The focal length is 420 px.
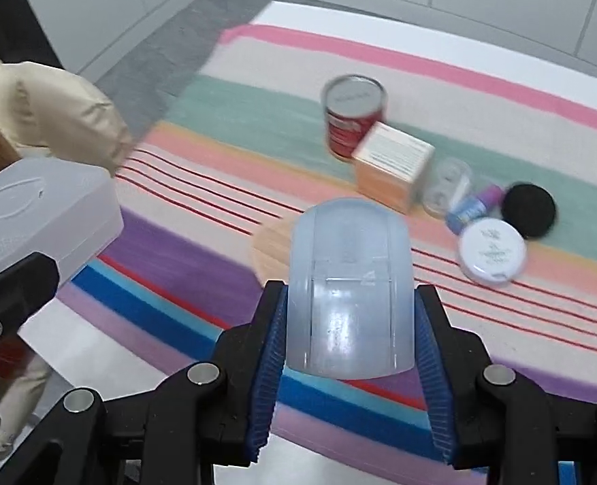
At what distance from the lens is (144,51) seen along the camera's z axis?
1.300 m

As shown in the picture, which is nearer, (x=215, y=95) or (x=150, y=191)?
(x=150, y=191)

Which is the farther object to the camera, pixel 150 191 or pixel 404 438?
pixel 150 191

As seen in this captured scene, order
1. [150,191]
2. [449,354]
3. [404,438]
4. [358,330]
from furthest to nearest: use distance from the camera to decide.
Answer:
1. [150,191]
2. [404,438]
3. [358,330]
4. [449,354]

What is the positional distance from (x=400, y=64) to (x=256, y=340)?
43.6 centimetres

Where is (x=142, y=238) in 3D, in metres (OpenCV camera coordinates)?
(-0.147, -0.001, 0.375)

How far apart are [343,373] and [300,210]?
26.0 centimetres

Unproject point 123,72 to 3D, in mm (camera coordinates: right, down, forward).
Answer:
(-613, -556, 1260)

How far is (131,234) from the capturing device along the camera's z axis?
38.0 centimetres

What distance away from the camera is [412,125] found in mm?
397

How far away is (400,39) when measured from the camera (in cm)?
46.5

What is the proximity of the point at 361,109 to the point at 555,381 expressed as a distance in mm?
274

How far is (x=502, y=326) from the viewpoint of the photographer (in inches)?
11.58

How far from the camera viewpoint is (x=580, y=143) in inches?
14.07

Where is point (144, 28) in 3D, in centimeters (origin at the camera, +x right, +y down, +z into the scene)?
(-58.4, -75.1, 131.2)

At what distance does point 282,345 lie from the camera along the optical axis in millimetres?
111

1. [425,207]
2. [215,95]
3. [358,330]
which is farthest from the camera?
[215,95]

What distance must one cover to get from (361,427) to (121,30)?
1445mm

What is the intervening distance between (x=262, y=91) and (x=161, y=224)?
18.8 centimetres

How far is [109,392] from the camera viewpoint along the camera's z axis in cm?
31.3

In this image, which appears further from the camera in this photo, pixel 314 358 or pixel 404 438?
pixel 404 438

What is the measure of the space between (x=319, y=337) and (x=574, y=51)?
1.237m

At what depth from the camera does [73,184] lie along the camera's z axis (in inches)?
6.41
